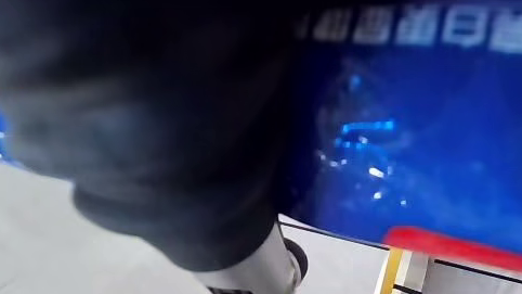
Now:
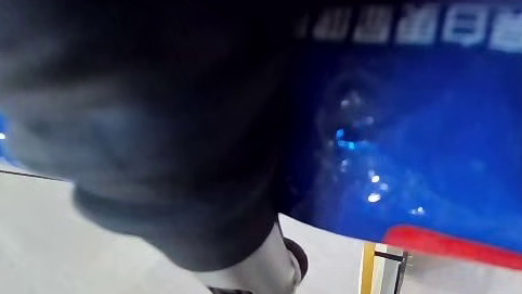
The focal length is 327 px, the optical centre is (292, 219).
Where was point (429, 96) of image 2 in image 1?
on the gripper
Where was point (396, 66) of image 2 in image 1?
on the gripper
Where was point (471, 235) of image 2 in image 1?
on the gripper
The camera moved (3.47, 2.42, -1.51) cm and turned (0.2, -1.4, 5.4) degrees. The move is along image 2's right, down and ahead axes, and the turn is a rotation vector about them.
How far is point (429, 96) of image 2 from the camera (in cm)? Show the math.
In image 1: it moves with the camera, so can't triangulate
Estimated depth ≈ 6.1 cm
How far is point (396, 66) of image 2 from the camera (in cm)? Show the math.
In image 1: it moves with the camera, so can't triangulate
Estimated depth ≈ 6.2 cm
